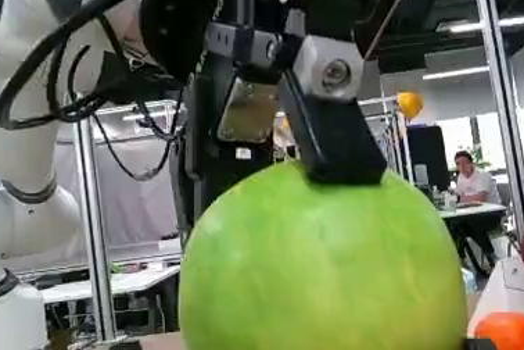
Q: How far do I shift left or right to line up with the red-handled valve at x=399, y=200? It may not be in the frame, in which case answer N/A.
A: N/A
